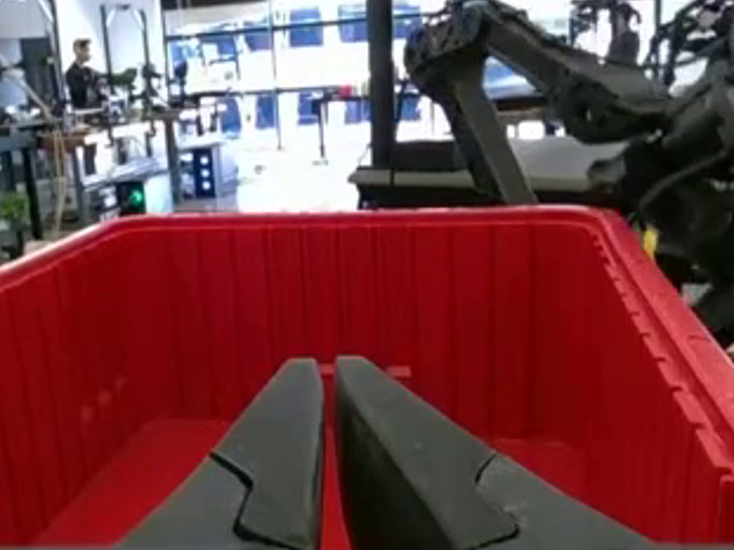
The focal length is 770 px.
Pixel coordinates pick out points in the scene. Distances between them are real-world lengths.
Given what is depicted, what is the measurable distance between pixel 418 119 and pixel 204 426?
907 mm

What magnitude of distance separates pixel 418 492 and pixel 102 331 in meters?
0.581

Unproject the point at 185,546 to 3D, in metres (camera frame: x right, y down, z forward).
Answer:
(-0.014, 0.020, 0.057)

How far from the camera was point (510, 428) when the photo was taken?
0.704m

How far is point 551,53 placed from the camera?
0.712 m

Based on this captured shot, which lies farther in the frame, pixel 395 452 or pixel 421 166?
pixel 421 166

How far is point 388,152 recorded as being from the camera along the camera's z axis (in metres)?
1.378

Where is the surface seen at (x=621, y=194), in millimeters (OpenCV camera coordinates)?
(208, -68, 671)

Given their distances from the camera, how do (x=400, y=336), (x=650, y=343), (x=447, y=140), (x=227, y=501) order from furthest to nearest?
(x=447, y=140) > (x=400, y=336) > (x=650, y=343) > (x=227, y=501)

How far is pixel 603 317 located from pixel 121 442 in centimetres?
39.2

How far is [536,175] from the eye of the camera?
3.978ft

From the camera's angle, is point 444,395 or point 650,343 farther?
point 444,395

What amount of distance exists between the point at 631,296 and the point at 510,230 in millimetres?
226

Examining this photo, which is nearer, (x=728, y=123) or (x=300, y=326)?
(x=728, y=123)

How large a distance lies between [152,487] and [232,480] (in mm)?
557

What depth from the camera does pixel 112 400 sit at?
0.616 meters

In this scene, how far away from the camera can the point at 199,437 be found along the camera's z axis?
2.207 ft

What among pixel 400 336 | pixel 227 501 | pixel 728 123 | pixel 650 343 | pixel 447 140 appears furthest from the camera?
pixel 447 140

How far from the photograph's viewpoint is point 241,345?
72.5 cm

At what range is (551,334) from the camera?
668 millimetres

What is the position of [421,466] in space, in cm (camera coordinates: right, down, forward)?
(0.5, 1.8, 7.5)

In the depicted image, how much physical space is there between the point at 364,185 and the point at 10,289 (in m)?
0.909

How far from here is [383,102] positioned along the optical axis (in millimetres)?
1356
